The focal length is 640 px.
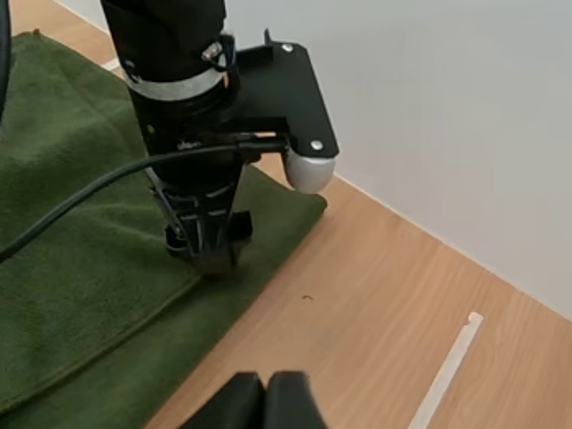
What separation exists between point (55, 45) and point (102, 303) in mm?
327

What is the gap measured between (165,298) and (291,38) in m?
0.260

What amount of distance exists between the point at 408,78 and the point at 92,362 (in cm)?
33.4

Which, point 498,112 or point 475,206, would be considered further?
point 475,206

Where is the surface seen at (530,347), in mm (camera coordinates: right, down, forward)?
(214, 117, 540)

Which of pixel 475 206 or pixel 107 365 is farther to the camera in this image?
pixel 475 206

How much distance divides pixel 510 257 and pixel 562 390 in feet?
0.417

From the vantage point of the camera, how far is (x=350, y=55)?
1.832 ft

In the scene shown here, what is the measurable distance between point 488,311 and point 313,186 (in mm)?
264

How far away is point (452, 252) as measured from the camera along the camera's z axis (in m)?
0.602

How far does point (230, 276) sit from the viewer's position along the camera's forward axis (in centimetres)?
52.2

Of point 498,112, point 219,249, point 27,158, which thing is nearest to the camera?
point 219,249

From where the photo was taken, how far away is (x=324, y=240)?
1.893 ft

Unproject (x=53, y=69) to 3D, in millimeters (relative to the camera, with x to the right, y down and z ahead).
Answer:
(-228, -142, 651)

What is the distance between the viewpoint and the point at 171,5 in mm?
318

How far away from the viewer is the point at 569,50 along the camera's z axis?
0.449 metres

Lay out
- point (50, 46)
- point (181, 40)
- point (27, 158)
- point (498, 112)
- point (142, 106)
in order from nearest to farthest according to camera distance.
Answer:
point (181, 40) → point (142, 106) → point (498, 112) → point (27, 158) → point (50, 46)

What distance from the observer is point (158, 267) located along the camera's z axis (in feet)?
1.686

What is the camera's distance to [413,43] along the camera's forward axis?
0.519m

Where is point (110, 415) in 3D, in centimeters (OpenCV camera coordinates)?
(-11.4, 13.2, 42.5)

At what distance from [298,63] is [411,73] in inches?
6.04

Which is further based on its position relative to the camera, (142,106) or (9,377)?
(9,377)

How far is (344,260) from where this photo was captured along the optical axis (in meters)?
0.566
